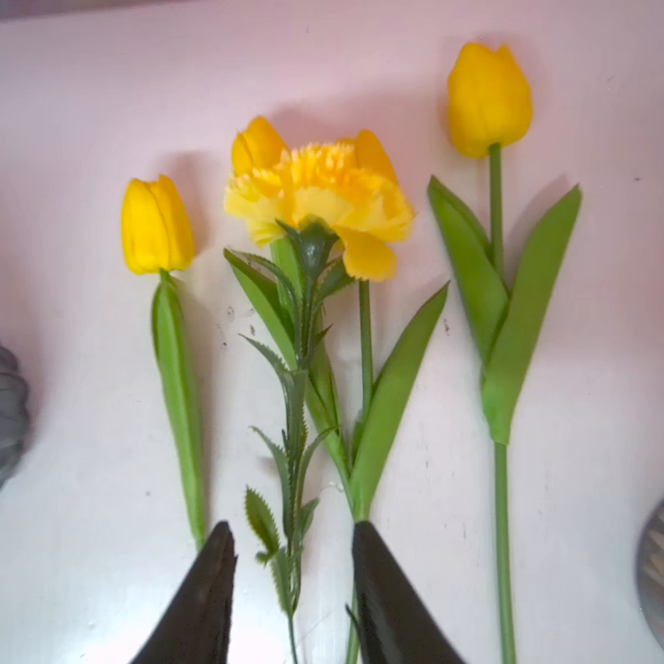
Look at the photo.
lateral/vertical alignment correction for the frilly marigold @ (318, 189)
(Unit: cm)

right 0.8, up 7.2

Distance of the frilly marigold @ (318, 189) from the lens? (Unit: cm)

12.5

